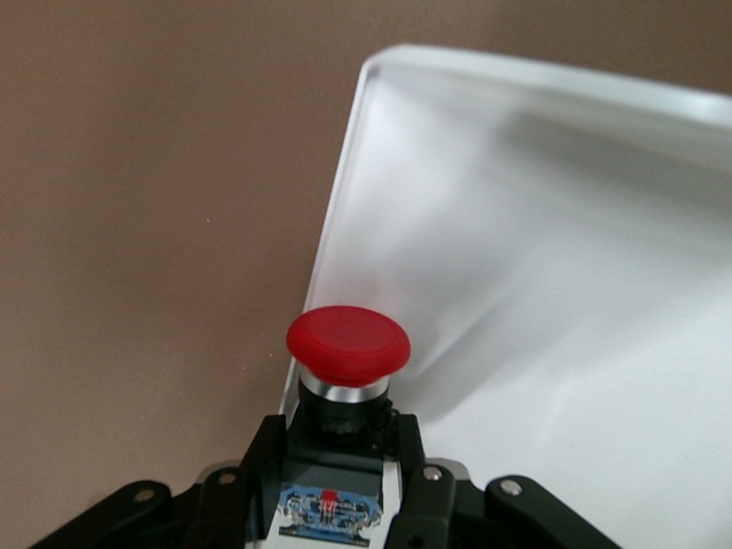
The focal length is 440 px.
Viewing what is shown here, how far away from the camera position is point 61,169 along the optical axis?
0.964ft

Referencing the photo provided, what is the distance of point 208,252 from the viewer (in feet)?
1.019

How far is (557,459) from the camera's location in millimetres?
192

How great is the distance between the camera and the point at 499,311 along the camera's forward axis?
0.580ft

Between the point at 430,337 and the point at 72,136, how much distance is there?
0.881ft

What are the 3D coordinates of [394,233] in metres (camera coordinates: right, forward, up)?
(0.010, 0.179, 0.017)

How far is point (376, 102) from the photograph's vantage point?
182 millimetres

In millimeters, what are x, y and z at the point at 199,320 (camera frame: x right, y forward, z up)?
(-126, 327, -33)

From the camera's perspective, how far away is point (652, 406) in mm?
169

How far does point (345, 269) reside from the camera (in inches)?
7.55

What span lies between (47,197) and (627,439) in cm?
36.8

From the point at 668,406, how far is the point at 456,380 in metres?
0.080

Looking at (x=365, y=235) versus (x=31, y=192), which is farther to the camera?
(x=31, y=192)

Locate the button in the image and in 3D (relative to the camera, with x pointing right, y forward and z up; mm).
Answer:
(347,388), at (-7, 134, -34)

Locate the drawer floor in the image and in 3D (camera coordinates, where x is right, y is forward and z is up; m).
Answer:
(549,286), at (0.068, 0.167, -0.004)

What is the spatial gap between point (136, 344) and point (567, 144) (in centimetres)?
32.0

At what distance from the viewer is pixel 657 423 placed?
173 millimetres

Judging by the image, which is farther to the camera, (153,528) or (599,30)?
(599,30)

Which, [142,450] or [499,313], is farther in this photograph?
[142,450]
